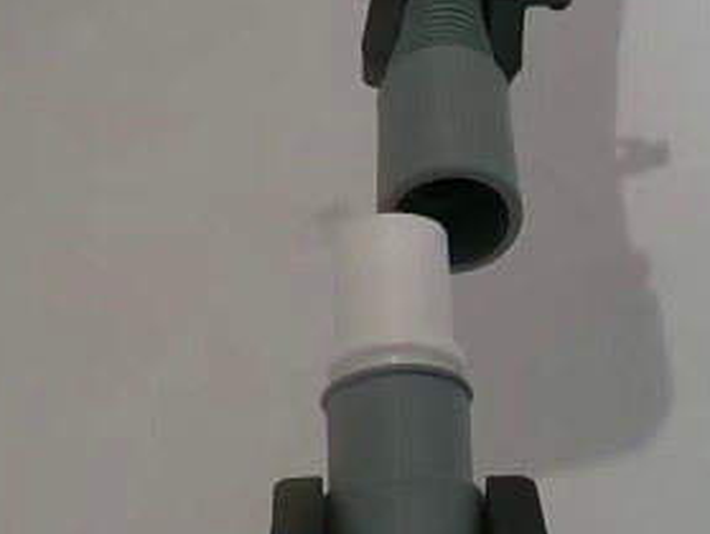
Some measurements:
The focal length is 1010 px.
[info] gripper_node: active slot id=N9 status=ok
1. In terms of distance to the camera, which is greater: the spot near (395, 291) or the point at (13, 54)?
the point at (13, 54)
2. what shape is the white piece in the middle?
roughly a cylinder
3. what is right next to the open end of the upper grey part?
the white end of the lower part is right next to it.
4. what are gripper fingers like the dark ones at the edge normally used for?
they're used for grasping and holding objects.
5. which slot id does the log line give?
the log gives slot id N9.
